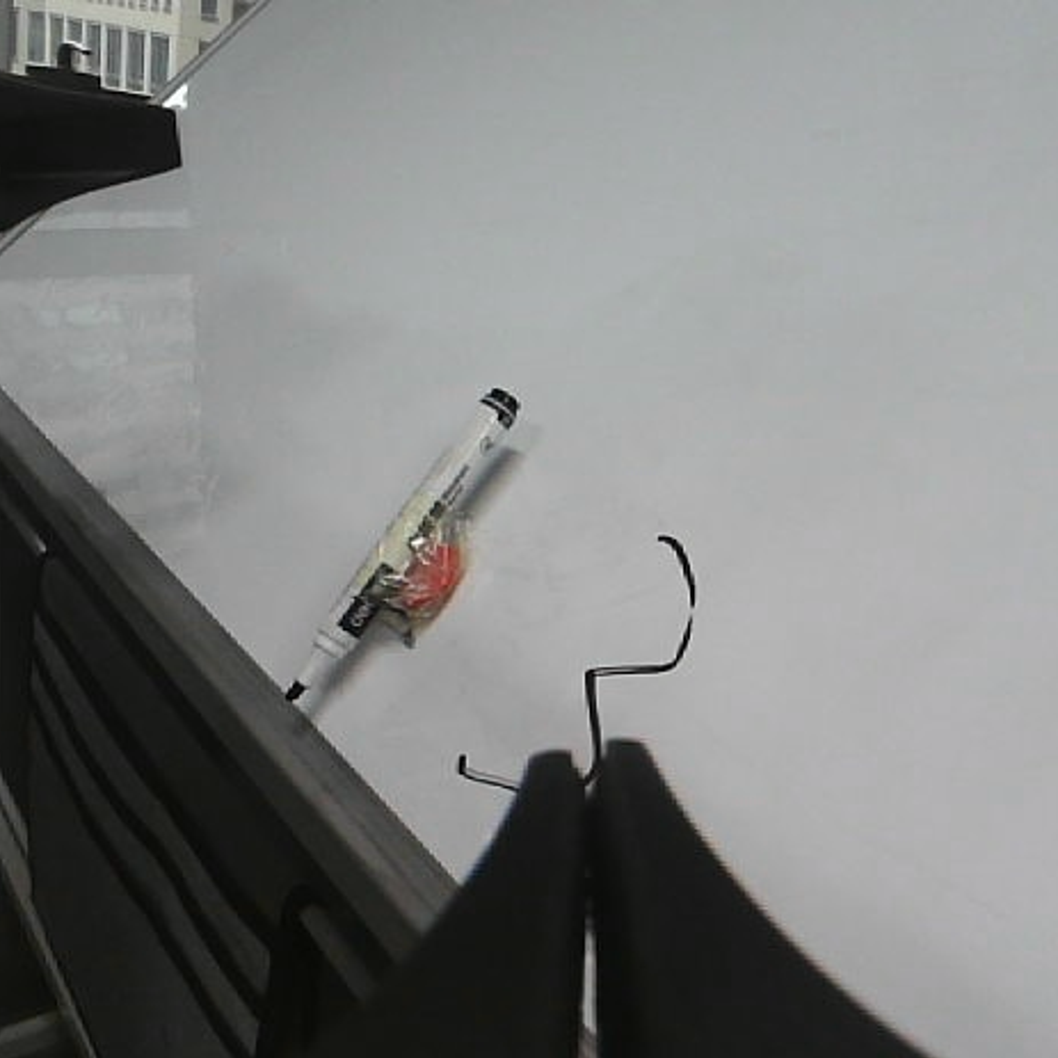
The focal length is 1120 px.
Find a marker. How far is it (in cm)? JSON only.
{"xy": [455, 469], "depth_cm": 41.7}
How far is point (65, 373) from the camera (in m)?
0.680
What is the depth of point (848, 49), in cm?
49.2
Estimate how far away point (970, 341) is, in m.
0.371
